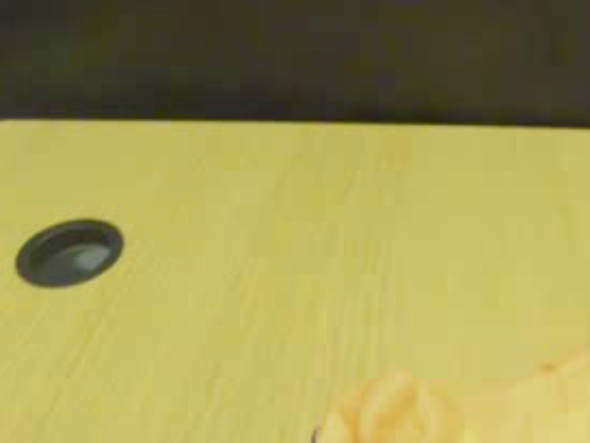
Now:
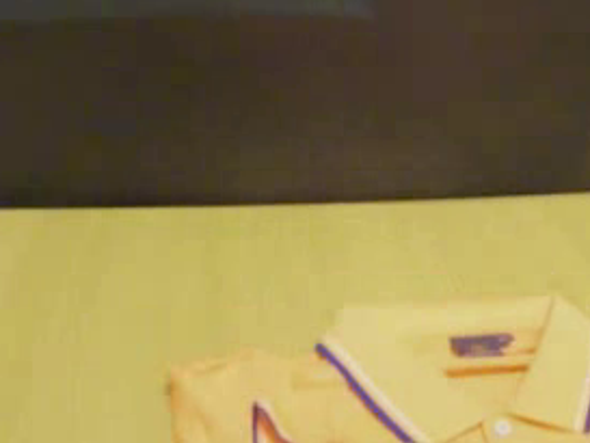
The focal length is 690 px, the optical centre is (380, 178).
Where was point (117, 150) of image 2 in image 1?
[430, 47]
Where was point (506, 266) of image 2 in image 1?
out of view
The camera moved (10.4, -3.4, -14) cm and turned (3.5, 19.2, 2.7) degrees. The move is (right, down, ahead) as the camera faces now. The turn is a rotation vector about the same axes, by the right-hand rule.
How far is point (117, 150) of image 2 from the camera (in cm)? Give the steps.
Match in image 1: (430, 47)
Lens distortion: too large to triangulate
Estimated depth: about 52.3 cm
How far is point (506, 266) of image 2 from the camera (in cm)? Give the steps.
Match in image 1: out of view, so can't triangulate
Estimated depth: about 49.4 cm
